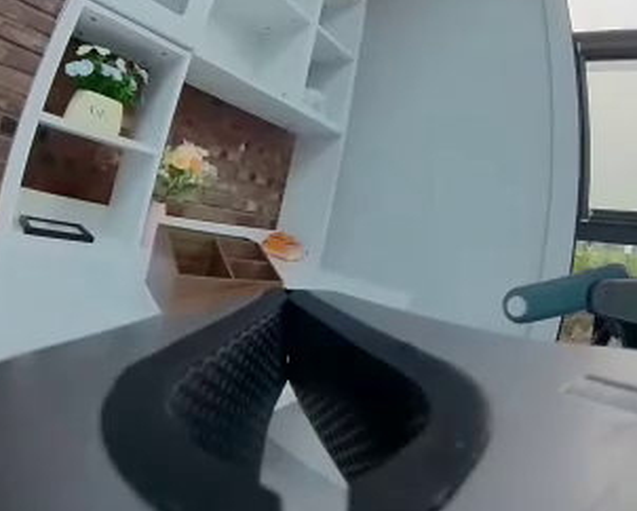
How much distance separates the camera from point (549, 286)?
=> It's 0.236 metres away.
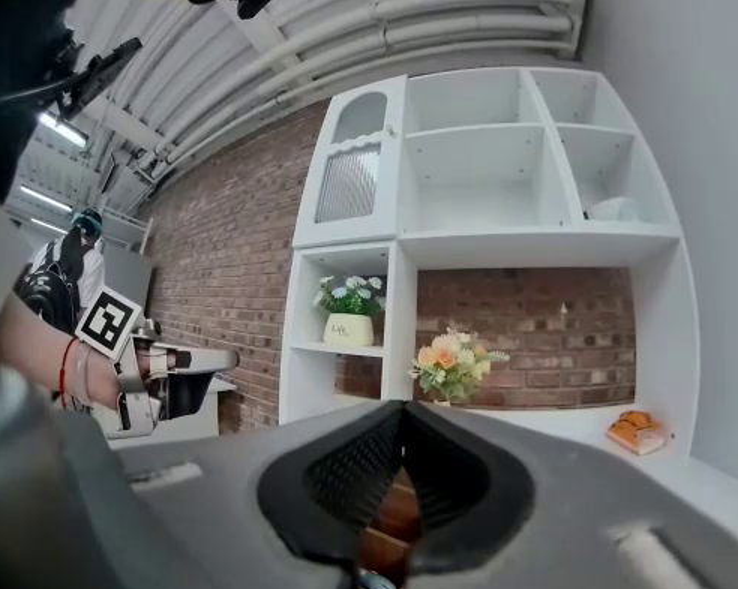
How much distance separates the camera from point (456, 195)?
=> It's 0.697 metres away.
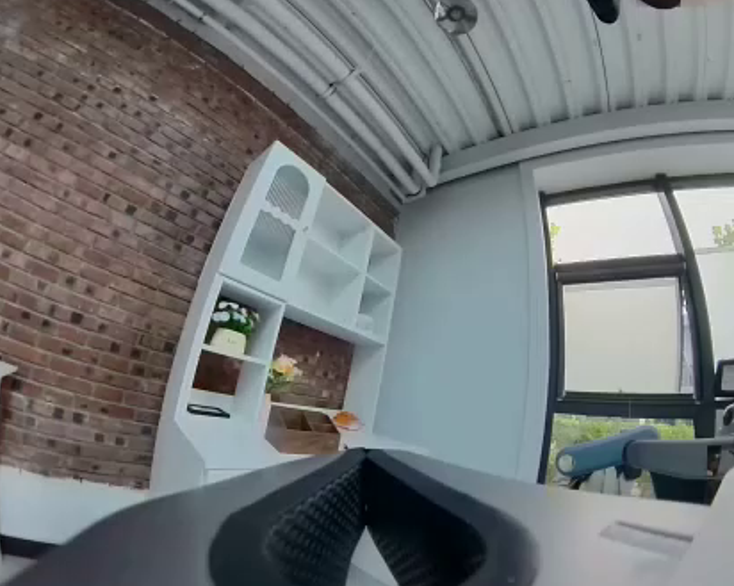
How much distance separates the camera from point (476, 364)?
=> It's 1.443 metres away.
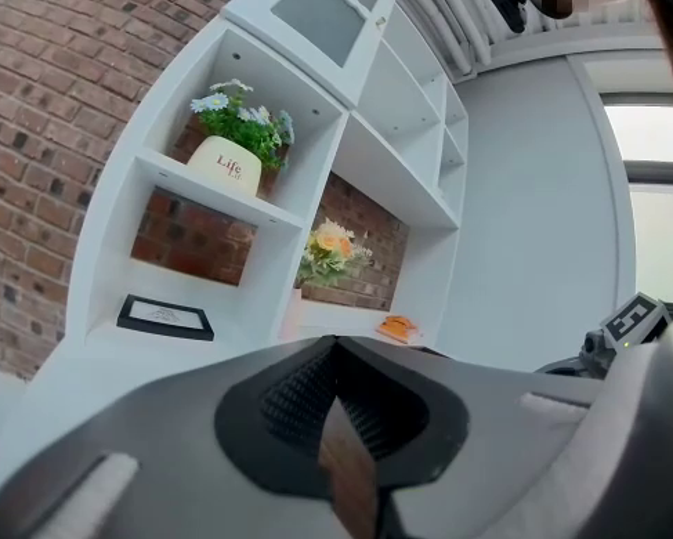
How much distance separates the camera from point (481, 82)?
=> It's 1.021 metres away.
